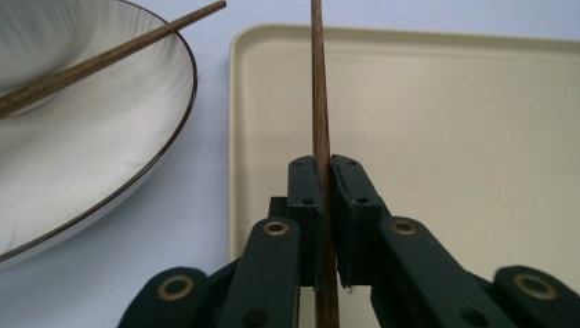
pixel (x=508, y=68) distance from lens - 9.5 inches.
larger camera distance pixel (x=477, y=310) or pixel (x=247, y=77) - Pixel (x=247, y=77).
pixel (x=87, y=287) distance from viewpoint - 4.3 inches.
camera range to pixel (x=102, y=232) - 4.8 inches.
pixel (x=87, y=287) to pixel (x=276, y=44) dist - 7.3 inches.
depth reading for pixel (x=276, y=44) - 8.7 inches.
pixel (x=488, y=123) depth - 7.7 inches.
